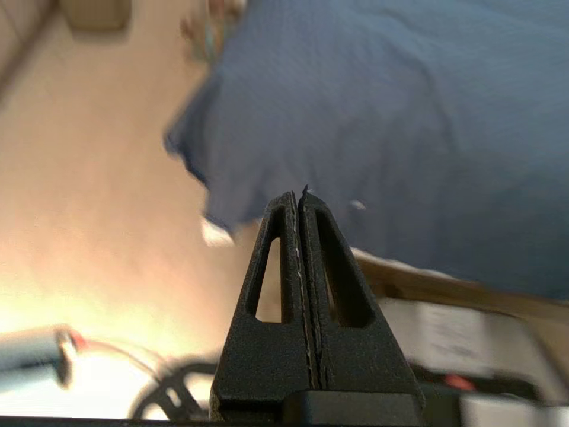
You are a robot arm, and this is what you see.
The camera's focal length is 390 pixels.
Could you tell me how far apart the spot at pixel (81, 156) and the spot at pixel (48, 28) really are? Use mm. 496
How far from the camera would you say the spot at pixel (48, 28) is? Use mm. 1137
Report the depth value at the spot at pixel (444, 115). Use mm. 409
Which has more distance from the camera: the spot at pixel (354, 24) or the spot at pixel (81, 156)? spot at pixel (81, 156)
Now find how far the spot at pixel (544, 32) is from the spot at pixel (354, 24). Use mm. 203
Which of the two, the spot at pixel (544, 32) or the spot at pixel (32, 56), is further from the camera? spot at pixel (32, 56)
